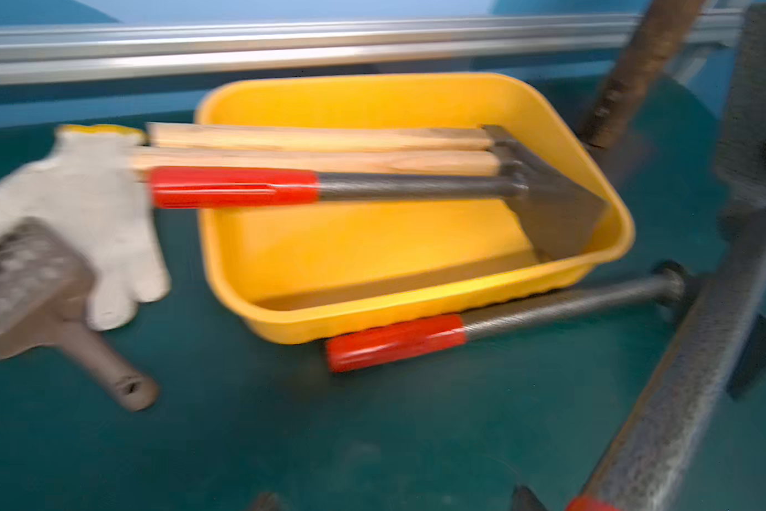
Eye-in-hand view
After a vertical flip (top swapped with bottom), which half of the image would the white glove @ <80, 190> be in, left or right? left
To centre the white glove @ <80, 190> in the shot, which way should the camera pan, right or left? left
